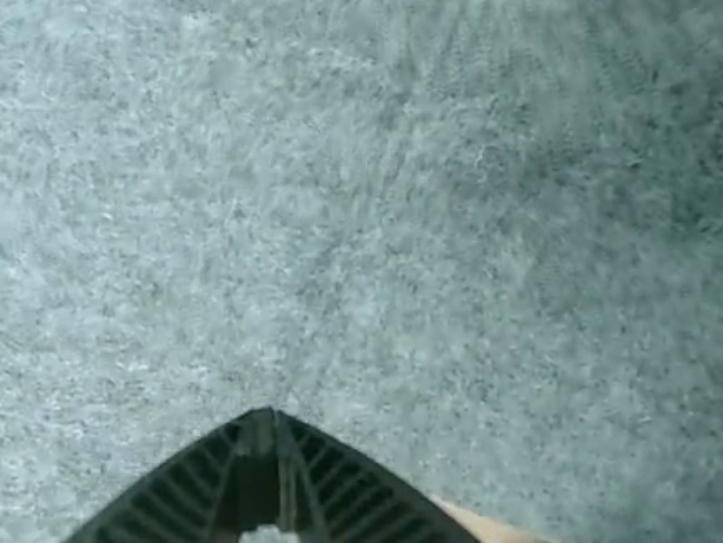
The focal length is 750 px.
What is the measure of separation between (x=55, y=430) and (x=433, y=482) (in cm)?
12.0

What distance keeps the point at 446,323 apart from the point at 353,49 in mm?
81

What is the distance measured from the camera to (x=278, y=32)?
208 millimetres

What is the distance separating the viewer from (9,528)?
0.24m

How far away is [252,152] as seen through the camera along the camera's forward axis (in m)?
0.21

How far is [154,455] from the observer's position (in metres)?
0.23

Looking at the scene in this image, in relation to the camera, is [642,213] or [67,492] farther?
[67,492]

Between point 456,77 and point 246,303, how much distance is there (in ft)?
0.29

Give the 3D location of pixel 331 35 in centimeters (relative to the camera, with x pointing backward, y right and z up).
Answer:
(-20.8, -0.8, 6.4)

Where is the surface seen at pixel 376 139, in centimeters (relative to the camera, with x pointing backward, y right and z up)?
(-21.3, 0.4, 3.7)

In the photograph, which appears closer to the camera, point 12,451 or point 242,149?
point 242,149

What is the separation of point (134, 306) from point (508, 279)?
111 mm

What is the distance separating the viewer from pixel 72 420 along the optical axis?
233 millimetres

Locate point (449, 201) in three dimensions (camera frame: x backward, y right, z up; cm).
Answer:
(-21.5, 2.5, 2.0)

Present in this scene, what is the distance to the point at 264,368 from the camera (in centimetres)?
22.6

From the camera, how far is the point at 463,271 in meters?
0.22

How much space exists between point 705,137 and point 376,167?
8.8cm

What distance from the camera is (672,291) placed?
21.8 centimetres

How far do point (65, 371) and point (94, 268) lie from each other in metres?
0.04

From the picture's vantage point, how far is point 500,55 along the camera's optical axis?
208mm
